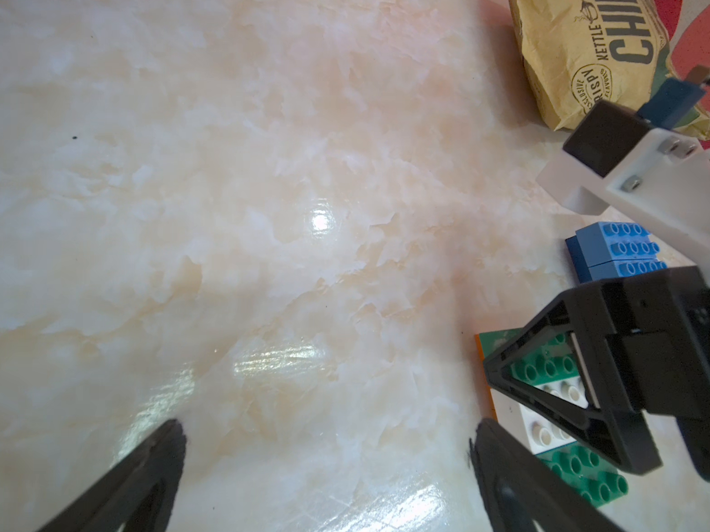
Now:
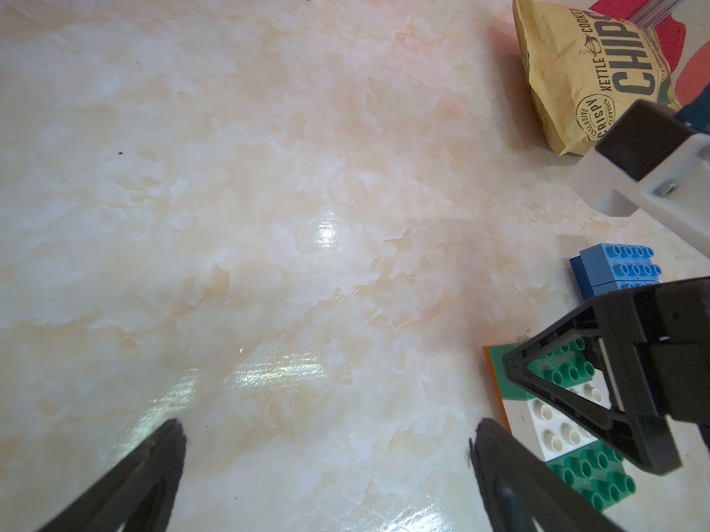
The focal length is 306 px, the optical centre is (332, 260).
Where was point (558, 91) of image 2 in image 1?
[552, 62]
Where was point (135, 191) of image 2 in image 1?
[93, 179]
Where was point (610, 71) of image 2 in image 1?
[607, 39]
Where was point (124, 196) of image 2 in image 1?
[80, 185]
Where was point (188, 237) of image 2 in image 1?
[154, 228]
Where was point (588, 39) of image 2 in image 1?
[584, 4]
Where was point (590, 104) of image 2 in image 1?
[586, 75]
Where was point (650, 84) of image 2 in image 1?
[648, 52]
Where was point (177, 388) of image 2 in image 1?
[147, 393]
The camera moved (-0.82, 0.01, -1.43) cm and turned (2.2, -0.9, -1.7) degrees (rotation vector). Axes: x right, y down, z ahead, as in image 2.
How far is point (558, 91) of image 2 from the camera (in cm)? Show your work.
Same point in image 1: (552, 62)
Lens distortion: small, but non-square pixels can throw off triangulation
Depth by eye ≈ 31.3 cm
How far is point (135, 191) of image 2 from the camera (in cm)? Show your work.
Same point in image 1: (93, 179)
Lens distortion: small
With the camera's turn undone = (93, 179) rotated by (-2.2, 0.9, 1.7) degrees = (105, 186)
Parallax in x = 105 − 135 = -30 px
Pixels from centre = 105 − 332 = -227 px
Depth = (focal length × move right − pixels from centre × move ahead) ÷ parallax = (306 × (-0.82) − (-227) × (-1.43)) ÷ (-30) = (-250.92 − 324.61) ÷ (-30) = -575.53 ÷ (-30) = 19.2 cm
